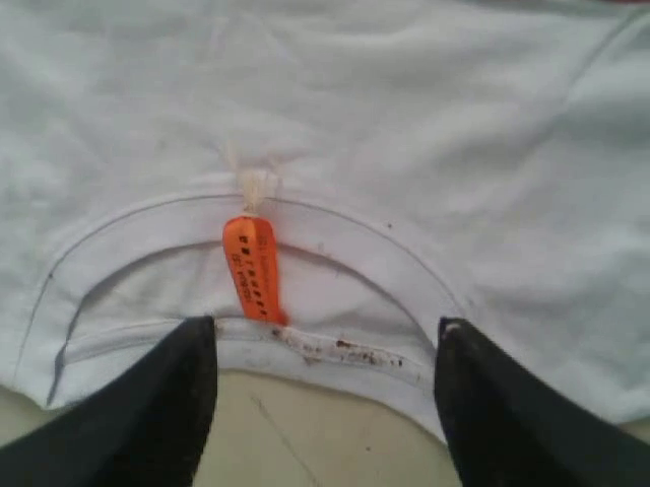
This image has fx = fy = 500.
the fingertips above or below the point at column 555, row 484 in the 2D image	Above.
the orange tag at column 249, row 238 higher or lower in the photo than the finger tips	Higher.
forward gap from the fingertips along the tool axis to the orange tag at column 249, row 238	7.4 cm.
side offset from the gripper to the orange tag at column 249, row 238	Left: 3.0 cm.
